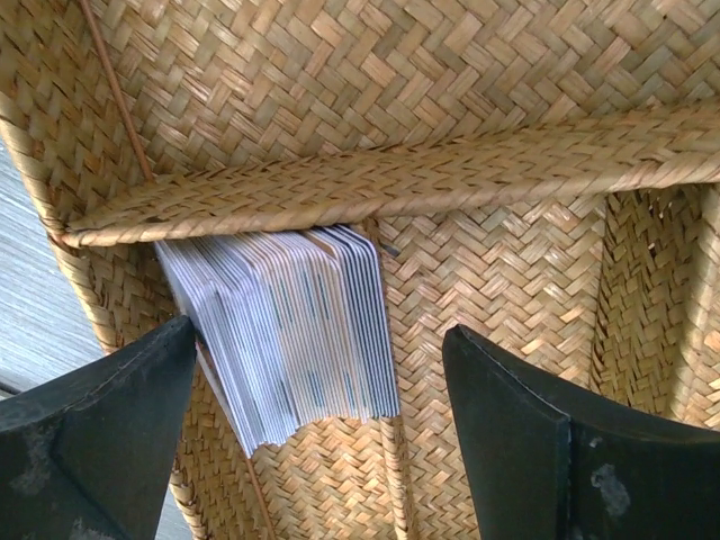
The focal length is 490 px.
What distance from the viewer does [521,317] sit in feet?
0.678

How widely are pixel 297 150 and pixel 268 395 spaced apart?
89 millimetres

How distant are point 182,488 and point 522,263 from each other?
15.6cm

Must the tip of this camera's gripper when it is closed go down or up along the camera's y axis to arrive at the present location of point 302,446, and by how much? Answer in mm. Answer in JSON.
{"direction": "down", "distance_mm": 73}

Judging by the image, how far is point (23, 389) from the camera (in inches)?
9.54

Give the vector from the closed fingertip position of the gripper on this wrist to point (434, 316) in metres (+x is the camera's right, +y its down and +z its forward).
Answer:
(0.044, 0.002, 0.059)

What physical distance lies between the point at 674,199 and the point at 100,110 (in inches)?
7.52

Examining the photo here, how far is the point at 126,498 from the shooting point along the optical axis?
93 mm

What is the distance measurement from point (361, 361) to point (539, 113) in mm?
104

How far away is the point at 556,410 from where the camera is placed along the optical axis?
0.080m

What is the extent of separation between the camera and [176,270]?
0.432 feet

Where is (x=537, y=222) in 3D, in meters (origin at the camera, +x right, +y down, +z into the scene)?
(0.066, -0.018, 0.187)

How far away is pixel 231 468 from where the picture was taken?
0.766ft

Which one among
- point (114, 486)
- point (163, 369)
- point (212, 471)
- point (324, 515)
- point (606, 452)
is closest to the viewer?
point (606, 452)

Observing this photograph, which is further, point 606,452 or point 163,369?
point 163,369

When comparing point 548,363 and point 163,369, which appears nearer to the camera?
point 163,369

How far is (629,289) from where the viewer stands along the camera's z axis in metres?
0.186

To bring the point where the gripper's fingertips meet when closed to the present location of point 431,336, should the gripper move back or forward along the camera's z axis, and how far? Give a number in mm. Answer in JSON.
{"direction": "forward", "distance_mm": 64}

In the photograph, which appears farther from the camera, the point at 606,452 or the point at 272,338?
the point at 272,338

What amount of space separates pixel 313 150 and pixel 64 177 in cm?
8.1

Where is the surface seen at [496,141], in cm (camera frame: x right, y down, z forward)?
(4.4, -4.1, 15.9)

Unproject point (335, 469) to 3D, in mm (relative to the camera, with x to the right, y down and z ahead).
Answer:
(-13, 105, 255)

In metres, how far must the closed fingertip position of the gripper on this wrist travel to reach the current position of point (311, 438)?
0.120

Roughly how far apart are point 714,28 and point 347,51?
0.113 meters

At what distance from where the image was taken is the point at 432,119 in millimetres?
169

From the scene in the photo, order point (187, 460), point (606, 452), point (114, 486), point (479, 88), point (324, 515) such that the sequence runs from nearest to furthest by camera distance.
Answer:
1. point (606, 452)
2. point (114, 486)
3. point (479, 88)
4. point (187, 460)
5. point (324, 515)

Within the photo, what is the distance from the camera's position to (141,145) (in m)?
0.175
